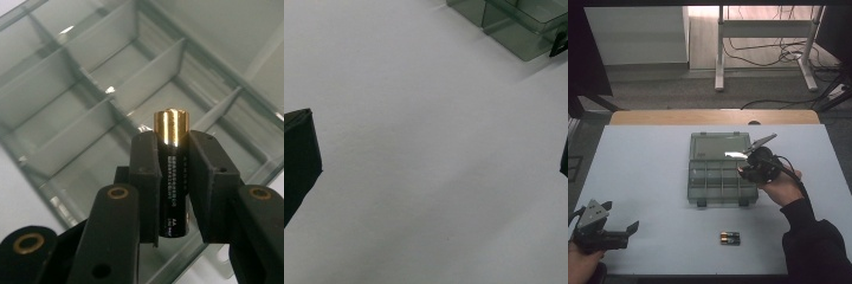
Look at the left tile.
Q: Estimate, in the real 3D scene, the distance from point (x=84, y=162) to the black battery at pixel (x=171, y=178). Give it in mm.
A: 107 mm.
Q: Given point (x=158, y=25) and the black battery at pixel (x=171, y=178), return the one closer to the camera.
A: The black battery at pixel (x=171, y=178).
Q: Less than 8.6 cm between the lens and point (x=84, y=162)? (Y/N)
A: N.
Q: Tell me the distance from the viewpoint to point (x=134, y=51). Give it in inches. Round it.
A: 8 in.
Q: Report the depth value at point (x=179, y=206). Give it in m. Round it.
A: 0.09 m.
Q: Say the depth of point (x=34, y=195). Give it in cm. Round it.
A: 18 cm.
